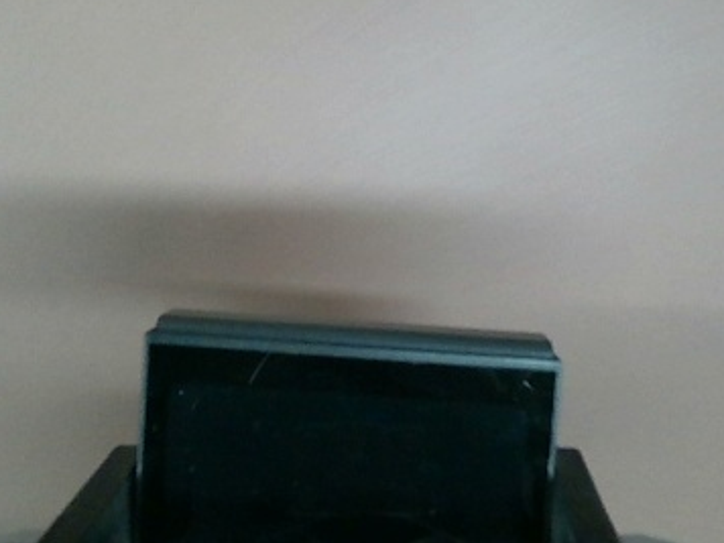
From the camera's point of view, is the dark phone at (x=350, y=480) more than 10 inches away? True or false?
False
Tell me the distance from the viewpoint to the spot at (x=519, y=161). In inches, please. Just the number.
9.8
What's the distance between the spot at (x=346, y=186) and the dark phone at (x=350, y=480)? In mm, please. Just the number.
129
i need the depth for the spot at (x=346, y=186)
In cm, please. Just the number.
25.0
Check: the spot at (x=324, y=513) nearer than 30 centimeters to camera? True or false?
True
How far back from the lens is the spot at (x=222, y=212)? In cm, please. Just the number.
25.2
